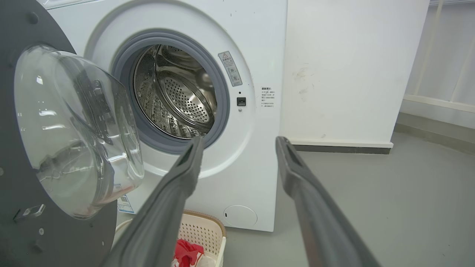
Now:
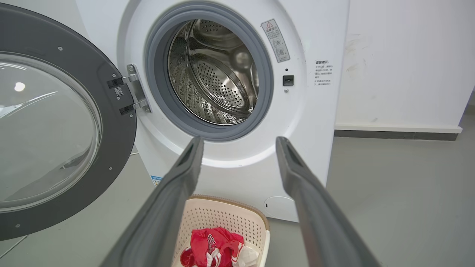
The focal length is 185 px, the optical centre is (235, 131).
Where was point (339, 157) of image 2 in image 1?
hidden
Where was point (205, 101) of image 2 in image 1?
[170, 116]
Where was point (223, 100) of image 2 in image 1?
[189, 115]
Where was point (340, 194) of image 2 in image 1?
[294, 202]
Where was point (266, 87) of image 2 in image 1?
[223, 106]
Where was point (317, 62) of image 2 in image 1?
[262, 88]
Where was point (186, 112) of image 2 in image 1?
[150, 126]
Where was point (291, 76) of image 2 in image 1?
[244, 98]
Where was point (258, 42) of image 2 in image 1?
[216, 68]
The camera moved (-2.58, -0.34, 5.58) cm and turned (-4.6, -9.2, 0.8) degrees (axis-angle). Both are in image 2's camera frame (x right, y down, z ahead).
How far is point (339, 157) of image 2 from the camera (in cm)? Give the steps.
Same point in image 1: hidden, so can't triangulate
Depth ≈ 86.6 cm
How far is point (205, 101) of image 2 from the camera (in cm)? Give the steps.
Same point in image 1: (170, 116)
Lens distortion: small
With the camera's turn undone = (170, 116) rotated by (4.6, 9.2, -0.8) degrees = (201, 103)
Parallax in x = 201 − 205 = -4 px, too small to triangulate
Depth ≈ 86.2 cm
